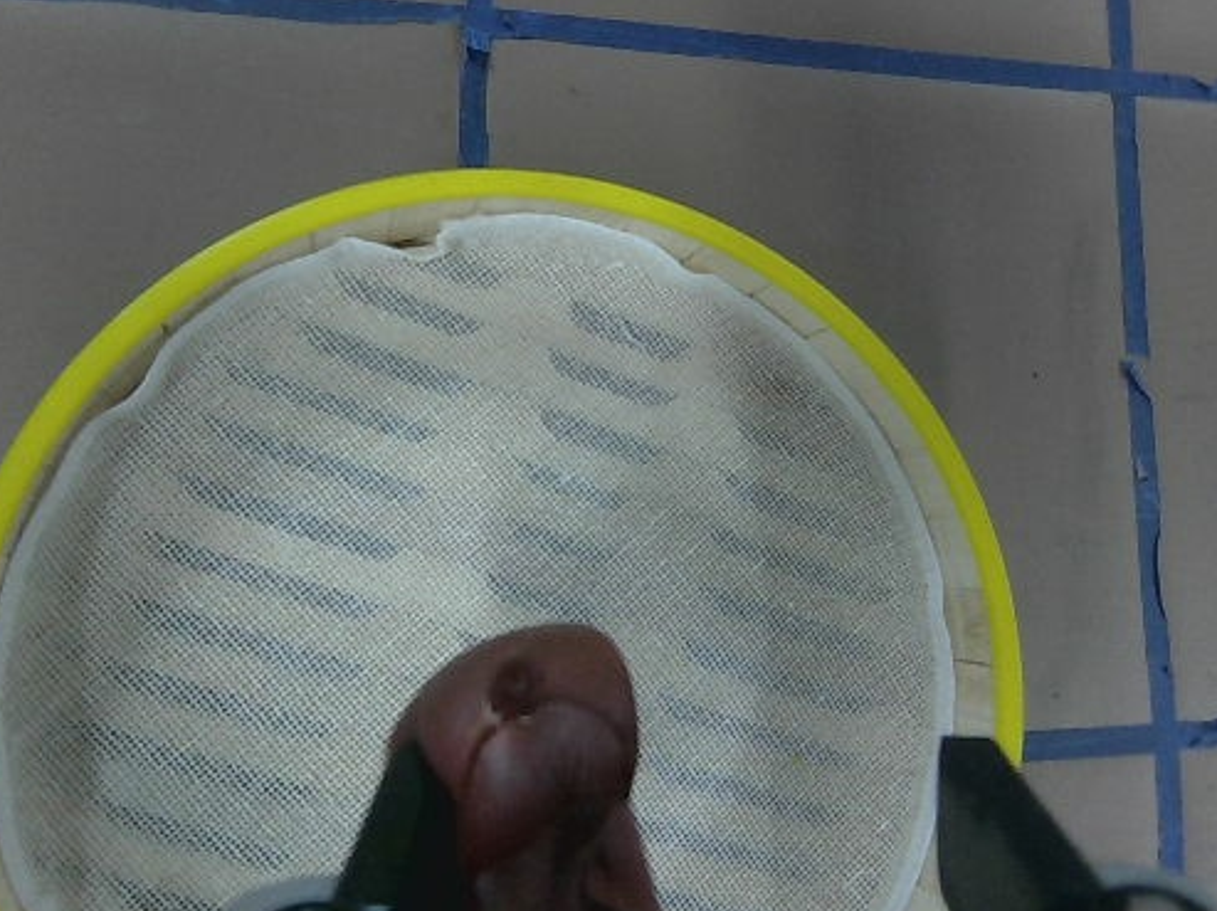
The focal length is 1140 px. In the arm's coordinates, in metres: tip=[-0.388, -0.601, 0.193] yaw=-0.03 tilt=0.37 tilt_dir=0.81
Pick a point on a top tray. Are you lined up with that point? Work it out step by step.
Top tray: pixel (768, 633)
Going straight down, the gripper lands at: (490, 682)
Error right in the image ~ 0.056 m
Error up in the image ~ 0.017 m
Image right, in the arm's axes = (cos(yaw), sin(yaw)) = (cos(-0.03), sin(-0.03)) = (1.000, -0.030)
Image up, in the arm's axes = (-sin(yaw), cos(yaw)) = (0.030, 1.000)
Move = error right * image right + error up * image up = 0.056 * (1.000, -0.030) + 0.017 * (0.030, 1.000) = (0.057, 0.015) m
Target = tip + move = (-0.388, -0.601) + (0.057, 0.015) = (-0.331, -0.586) m
Length of the move = sqrt(0.057**2 + 0.015**2) = 0.059 m
Lined up (within 0.02 m)? 0.059 >= 0.02, so no
